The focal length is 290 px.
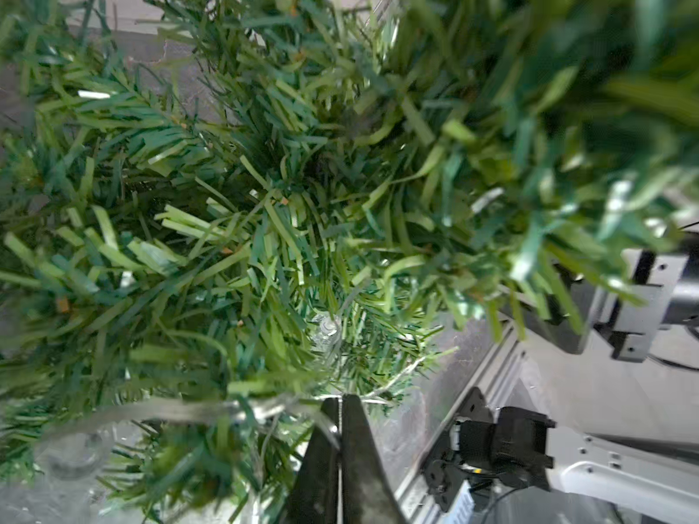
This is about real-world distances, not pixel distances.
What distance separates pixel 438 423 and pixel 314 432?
505mm

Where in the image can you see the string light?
(185,410)

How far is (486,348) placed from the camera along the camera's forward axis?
2.144 feet

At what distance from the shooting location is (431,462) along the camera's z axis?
1.529ft

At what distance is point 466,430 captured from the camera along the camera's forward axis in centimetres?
48.7

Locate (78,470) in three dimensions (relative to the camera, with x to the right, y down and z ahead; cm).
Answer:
(-23.6, 17.0, 25.5)

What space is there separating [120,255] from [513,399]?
0.76 meters

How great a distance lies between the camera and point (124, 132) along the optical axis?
10.4cm

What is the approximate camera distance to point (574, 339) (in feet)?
0.55

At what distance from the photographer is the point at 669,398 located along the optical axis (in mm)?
559

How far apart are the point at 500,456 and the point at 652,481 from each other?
146 millimetres

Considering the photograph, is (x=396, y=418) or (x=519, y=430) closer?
(x=519, y=430)

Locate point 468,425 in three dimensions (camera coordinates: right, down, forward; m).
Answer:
(0.194, 0.249, 0.494)

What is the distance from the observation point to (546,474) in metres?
0.38

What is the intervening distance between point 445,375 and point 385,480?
53.8cm

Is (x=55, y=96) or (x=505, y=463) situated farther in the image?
(x=505, y=463)

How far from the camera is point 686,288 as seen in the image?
167mm

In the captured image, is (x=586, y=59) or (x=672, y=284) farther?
(x=672, y=284)
